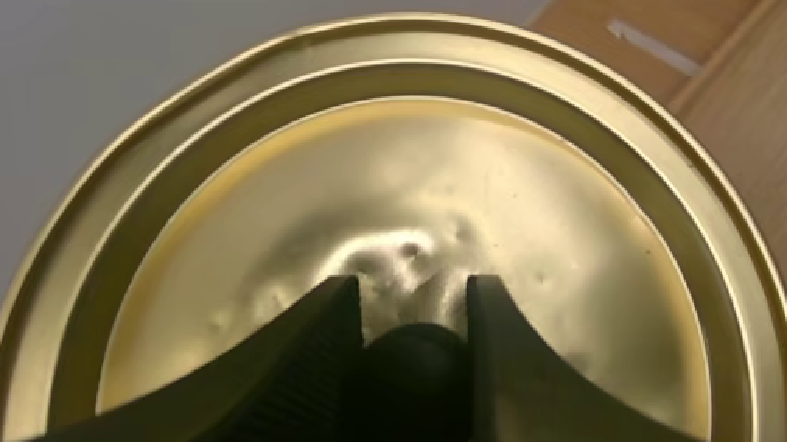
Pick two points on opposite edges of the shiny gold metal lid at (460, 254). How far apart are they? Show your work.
Actual size ≈ 15.6 cm
Edges: (54, 219), (782, 283)
Apparent size = √((782 - 54)² + (283 - 219)²) = 731 px
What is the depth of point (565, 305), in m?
0.139
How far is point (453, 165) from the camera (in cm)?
14.5
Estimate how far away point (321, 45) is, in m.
0.141
